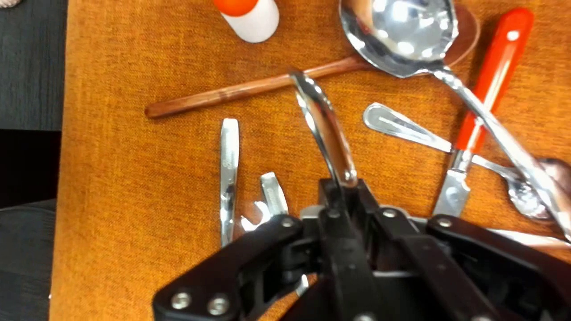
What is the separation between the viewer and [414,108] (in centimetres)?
21.3

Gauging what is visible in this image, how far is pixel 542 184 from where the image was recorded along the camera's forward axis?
18.9 cm

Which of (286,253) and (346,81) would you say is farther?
(346,81)

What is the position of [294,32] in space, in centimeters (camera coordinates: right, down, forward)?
(0.6, -8.9, 22.6)

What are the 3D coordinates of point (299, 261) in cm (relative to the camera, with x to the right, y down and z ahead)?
(0.5, 3.7, 12.1)

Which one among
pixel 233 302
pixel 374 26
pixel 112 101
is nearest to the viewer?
pixel 233 302

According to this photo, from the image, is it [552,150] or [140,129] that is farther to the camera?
[140,129]

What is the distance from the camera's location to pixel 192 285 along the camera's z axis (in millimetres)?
88

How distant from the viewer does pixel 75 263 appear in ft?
0.939

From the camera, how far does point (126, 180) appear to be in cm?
26.6

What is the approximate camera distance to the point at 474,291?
3.10 inches

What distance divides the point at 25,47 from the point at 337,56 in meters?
0.982

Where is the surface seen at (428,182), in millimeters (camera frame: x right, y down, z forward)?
(93, 13, 214)

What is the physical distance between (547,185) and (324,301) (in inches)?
6.91

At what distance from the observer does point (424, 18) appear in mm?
172

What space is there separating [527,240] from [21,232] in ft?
3.832

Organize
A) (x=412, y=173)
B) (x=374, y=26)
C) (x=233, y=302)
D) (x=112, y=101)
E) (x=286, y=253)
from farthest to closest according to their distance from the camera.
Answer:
(x=112, y=101), (x=412, y=173), (x=374, y=26), (x=286, y=253), (x=233, y=302)

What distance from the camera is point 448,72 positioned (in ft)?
0.639

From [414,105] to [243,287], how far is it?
0.169m

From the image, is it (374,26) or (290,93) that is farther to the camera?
(290,93)

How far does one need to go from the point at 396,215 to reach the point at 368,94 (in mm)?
114

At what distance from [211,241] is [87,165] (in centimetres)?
12.6

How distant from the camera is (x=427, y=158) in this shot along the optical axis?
21.3 centimetres
